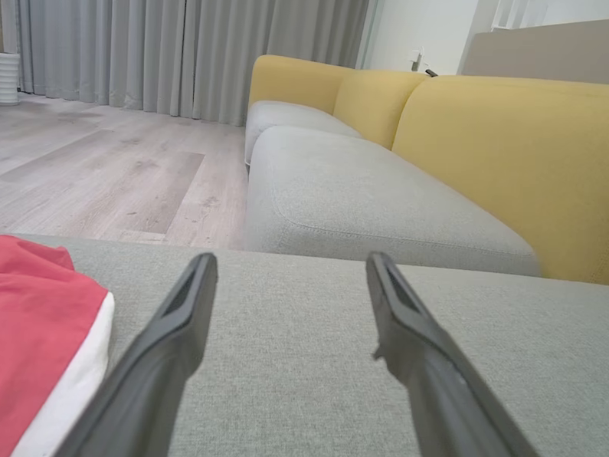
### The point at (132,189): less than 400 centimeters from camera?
Yes

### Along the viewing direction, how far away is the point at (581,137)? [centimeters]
About 76.0 centimeters from the camera.

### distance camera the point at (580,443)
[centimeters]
24.1 centimeters or so.

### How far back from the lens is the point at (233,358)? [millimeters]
That's 255 millimeters.

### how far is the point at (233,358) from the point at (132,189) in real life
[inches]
58.2 inches

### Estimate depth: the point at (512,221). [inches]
Estimated at 35.3 inches.

